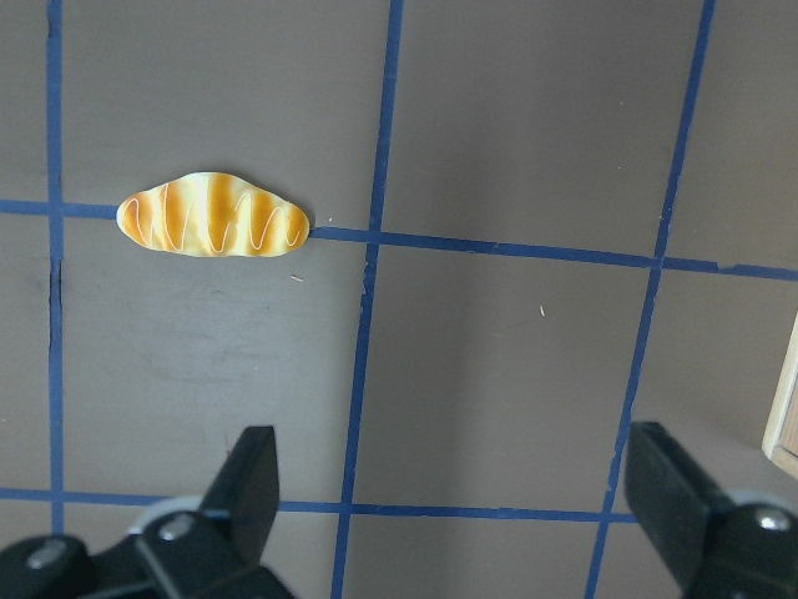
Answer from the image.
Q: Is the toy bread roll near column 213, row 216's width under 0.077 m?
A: Yes.
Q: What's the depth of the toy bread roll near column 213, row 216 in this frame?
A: 41.2 cm.
